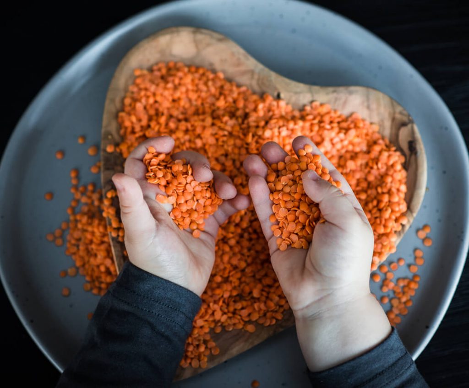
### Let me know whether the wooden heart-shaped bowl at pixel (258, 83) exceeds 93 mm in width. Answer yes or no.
Yes

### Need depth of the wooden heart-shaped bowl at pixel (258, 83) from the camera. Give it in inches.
13.2

